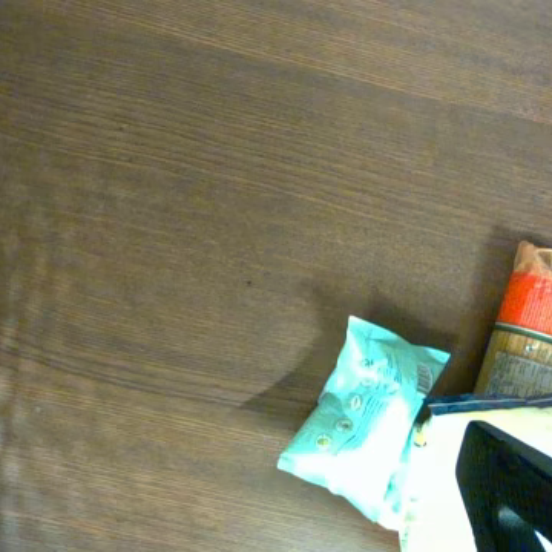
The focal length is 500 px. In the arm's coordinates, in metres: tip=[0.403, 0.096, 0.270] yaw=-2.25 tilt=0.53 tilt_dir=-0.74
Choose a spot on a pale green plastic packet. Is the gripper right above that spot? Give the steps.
Pale green plastic packet: pixel (342, 454)
Where the gripper would land: (201, 349)
Offset right in the image ~ 0.095 m
Offset up in the image ~ -0.066 m
Image right, in the arm's axes = (cos(yaw), sin(yaw)) = (cos(-2.25), sin(-2.25)) = (-0.628, -0.778)
Image up, in the arm's axes = (-sin(yaw), cos(yaw)) = (0.778, -0.628)
Move = offset right * image right + offset up * image up = 0.095 * (-0.628, -0.778) + (-0.066) * (0.778, -0.628) = (-0.111, -0.032) m
Target = tip + move = (0.403, 0.096) + (-0.111, -0.032) = (0.292, 0.064) m
Distance to move = sqrt((-0.111)**2 + (-0.032)**2) = 0.116 m
Lined up (within 0.02 m)? 0.116 >= 0.02, so no
